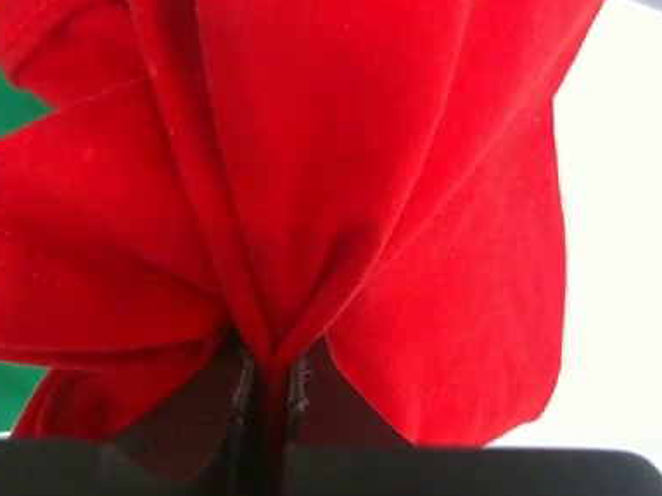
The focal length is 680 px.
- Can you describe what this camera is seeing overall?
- A bright red piece of fabric fills most of the view, bunched into folds where it is pinched by a dark gripper at the bottom. Behind it, a bright white area shows on the right and patches of green show at the left edge.
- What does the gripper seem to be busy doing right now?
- Holding up a piece of cloth
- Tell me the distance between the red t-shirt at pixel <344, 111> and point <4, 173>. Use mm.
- Approximately 61mm.
